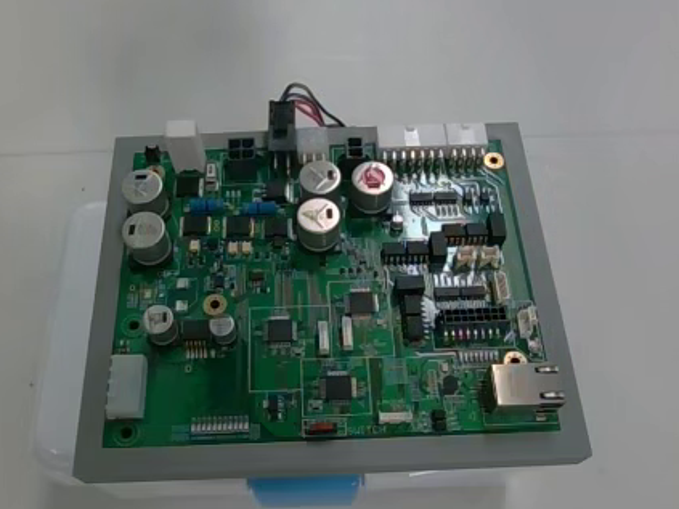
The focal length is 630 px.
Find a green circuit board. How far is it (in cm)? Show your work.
Pixel: (373, 331)
Endpoints: (120, 295), (529, 279)
Size in pixels = √((529 - 120)² + (295 - 279)²) = 409 px
True size ≈ 16.9 cm
Depth = focal length × true size / size in pixels = 630 × 16.9 / 409 = 26.0 cm
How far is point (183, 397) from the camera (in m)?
0.242
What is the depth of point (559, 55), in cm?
51.8
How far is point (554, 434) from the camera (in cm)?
23.3
